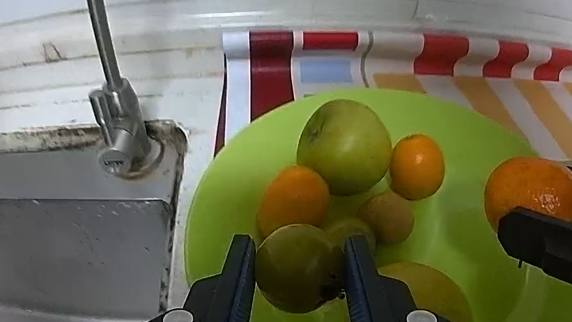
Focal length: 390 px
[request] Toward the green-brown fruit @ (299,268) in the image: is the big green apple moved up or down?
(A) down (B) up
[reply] A
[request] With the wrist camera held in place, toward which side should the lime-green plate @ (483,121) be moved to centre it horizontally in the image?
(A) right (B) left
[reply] B
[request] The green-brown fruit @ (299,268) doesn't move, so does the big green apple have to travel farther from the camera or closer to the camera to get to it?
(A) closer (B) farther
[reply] A
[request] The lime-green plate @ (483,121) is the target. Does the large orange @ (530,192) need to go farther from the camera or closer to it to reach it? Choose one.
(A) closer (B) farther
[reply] B
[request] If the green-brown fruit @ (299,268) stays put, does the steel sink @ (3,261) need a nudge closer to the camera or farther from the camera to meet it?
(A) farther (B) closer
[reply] B
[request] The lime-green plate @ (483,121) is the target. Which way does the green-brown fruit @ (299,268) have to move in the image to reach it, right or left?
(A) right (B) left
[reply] A
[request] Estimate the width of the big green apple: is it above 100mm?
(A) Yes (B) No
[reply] B
